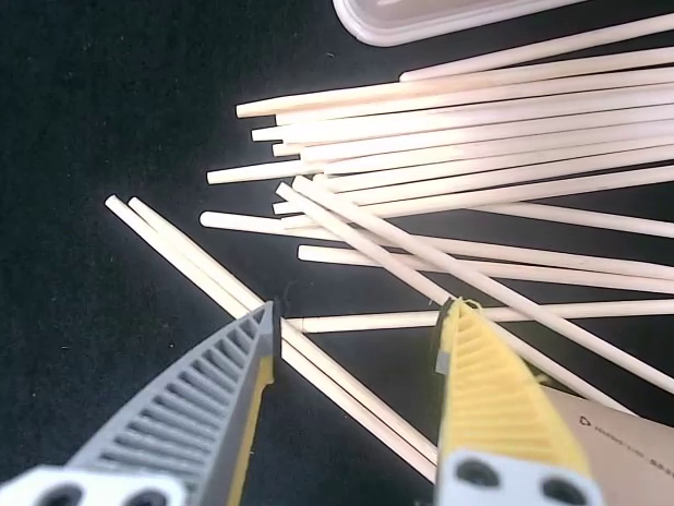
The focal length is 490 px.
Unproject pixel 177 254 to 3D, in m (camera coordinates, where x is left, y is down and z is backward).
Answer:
(0.062, 0.001, -0.191)

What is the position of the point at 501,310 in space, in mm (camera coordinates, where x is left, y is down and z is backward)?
(-63, 22, -193)

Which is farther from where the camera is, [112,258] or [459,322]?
[112,258]

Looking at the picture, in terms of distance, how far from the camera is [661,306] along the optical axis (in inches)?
7.62

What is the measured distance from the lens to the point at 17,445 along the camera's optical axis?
0.636 feet

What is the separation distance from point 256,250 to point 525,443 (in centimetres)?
12.8

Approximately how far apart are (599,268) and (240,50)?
161mm

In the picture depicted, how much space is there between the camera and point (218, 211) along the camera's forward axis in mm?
192

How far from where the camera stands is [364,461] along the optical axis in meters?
0.20

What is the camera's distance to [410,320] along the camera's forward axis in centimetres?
19.3

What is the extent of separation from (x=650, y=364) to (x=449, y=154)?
0.11 metres

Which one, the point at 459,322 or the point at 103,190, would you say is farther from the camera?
the point at 103,190

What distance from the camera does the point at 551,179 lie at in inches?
7.58

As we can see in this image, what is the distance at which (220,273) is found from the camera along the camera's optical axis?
191mm

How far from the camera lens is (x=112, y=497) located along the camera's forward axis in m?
0.07

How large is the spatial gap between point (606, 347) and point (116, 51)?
0.22m

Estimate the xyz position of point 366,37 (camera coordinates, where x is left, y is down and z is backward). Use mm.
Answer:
(-11, -82, -188)

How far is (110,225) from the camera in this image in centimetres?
19.1

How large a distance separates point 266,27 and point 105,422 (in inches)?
6.52

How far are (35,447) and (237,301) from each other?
0.10m
